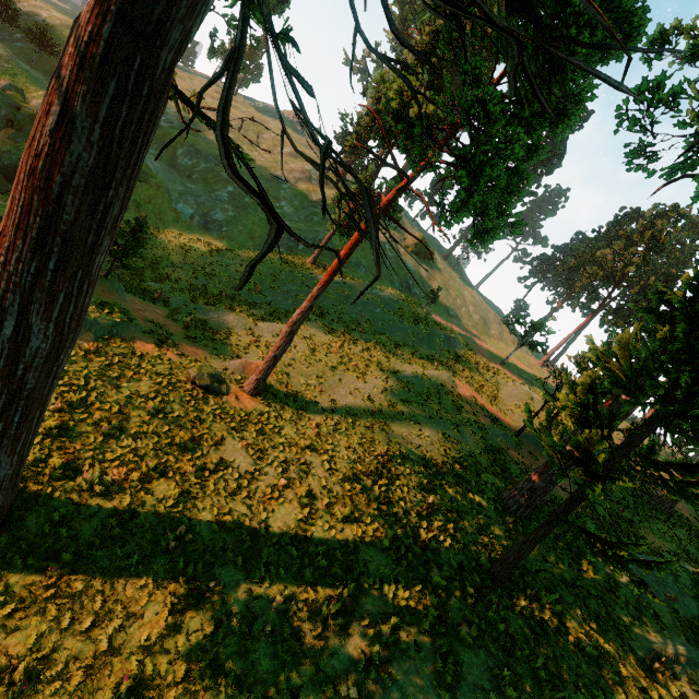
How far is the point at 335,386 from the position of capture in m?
20.0

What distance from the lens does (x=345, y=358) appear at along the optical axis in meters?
22.1

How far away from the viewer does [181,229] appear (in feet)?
116

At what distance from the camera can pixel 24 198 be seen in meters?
5.20

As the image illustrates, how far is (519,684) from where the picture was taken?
8.27 m

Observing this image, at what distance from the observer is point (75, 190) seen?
5250 mm

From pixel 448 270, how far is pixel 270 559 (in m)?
64.2

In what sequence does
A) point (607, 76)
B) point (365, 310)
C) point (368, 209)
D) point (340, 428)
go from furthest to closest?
point (365, 310) → point (340, 428) → point (607, 76) → point (368, 209)

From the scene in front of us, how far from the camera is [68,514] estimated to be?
899 centimetres

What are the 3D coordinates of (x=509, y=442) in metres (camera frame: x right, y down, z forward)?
(9.54, 5.57, 20.83)

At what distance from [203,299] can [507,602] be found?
23.1m

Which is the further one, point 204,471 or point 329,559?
point 204,471

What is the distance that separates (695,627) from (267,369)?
61.9 ft

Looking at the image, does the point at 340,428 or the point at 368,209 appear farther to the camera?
the point at 340,428

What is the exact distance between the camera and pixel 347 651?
8164 mm

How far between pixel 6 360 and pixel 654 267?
8499 cm

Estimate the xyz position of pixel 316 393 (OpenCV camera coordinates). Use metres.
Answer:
(-1.82, 2.42, 19.11)

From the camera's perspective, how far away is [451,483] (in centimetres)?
1464

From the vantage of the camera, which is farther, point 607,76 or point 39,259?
point 39,259

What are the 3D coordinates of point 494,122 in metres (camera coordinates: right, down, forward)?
(5.04, -7.90, 12.18)

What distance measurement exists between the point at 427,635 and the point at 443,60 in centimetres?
3763

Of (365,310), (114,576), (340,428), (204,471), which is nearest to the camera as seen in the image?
(114,576)

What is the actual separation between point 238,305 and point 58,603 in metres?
20.6
